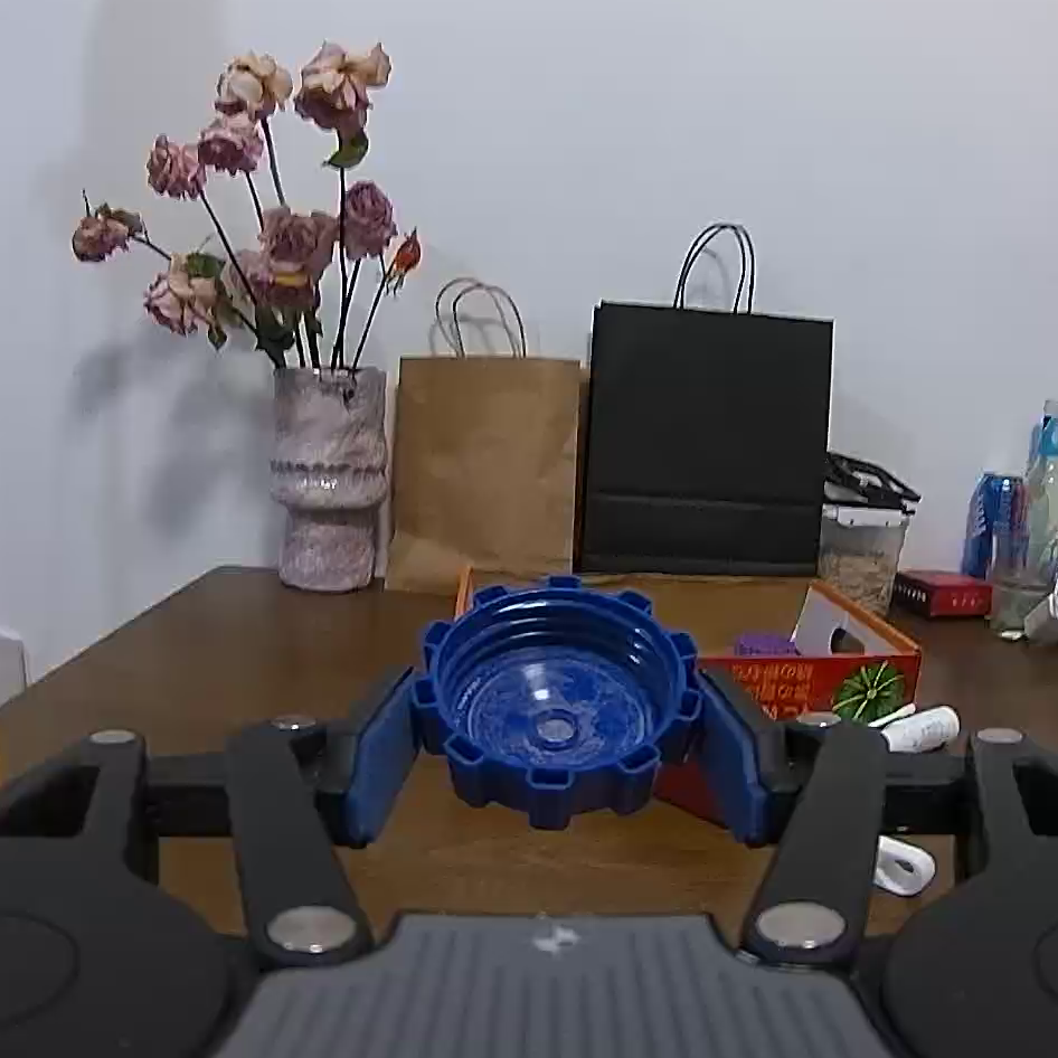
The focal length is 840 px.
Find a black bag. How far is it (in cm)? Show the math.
Location: (709, 407)
Edges: (589, 393), (827, 409)
Apparent size = √((827 - 589)² + (409 - 393)²) = 239 px
True size ≈ 25.2 cm
Depth = focal length · true size / apparent size = 840 · 25.2 / 239 = 88.6 cm
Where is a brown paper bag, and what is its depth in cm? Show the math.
Location: (485, 427)
Edges: (394, 446), (576, 455)
Apparent size = √((576 - 394)² + (455 - 446)²) = 182 px
True size ≈ 20.6 cm
Depth = focal length · true size / apparent size = 840 · 20.6 / 182 = 95.1 cm
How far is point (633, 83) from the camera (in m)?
0.912
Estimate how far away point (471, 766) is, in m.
0.125
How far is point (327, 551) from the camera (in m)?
0.873
